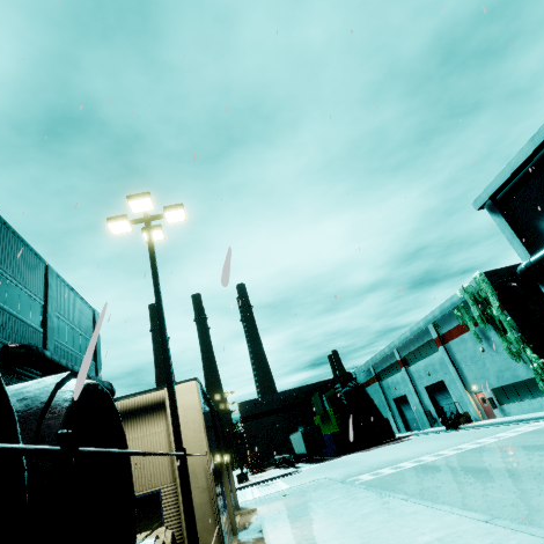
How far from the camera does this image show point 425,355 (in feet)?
153

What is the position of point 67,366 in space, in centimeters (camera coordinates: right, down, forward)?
(-1070, 485, 1899)

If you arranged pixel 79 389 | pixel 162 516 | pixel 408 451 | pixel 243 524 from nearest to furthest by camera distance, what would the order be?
pixel 79 389 < pixel 162 516 < pixel 243 524 < pixel 408 451

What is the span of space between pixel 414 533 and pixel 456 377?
34.6 m

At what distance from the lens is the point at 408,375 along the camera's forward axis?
51.4 m

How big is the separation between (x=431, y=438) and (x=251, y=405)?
120ft

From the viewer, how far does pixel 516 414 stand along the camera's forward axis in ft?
113

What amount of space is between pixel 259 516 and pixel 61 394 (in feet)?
63.9

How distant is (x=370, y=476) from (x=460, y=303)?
1993 cm

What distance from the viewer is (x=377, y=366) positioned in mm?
60734

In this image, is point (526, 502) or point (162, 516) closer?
point (162, 516)

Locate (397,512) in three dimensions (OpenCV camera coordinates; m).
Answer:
(3.86, 7.45, 12.73)

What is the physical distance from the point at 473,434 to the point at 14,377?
32.3 metres

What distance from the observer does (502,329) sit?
32373 mm

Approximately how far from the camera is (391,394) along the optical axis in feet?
191

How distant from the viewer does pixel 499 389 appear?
117ft

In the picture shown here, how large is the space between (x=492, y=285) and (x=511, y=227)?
570cm

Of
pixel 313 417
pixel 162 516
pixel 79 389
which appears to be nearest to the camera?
pixel 79 389

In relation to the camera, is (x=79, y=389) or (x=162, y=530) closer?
(x=79, y=389)

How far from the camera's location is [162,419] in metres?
11.0

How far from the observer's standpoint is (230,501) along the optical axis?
1707 centimetres

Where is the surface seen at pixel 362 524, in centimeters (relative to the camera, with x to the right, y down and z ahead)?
(269, 763, 1232)

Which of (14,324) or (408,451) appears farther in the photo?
(408,451)
